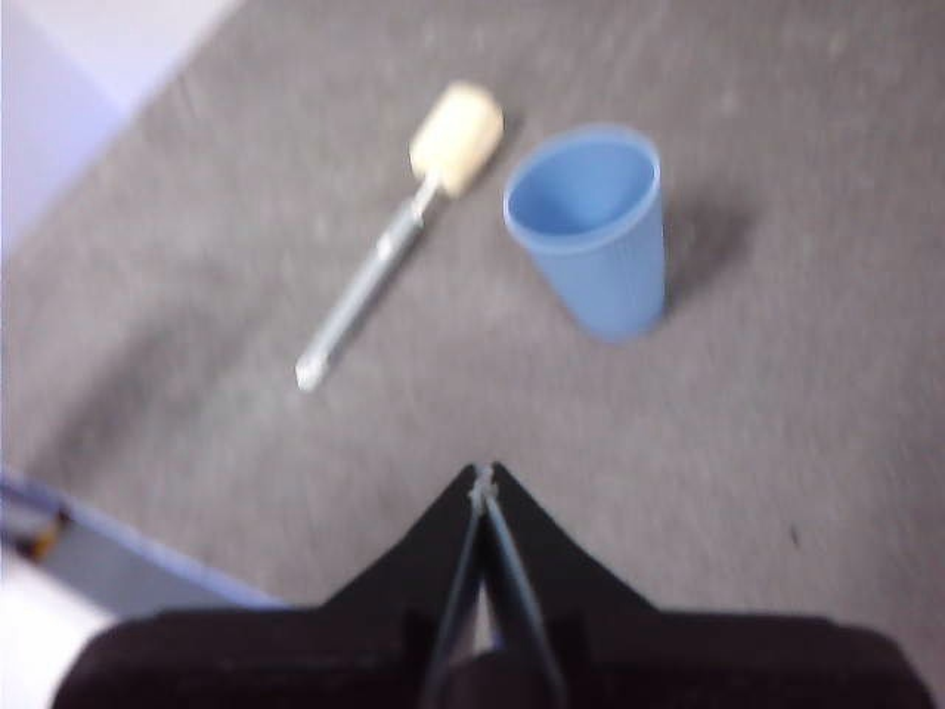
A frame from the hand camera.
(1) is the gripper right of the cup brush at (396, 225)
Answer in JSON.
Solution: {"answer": true}
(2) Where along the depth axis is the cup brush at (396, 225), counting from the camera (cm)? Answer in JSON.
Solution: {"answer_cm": 51.8}
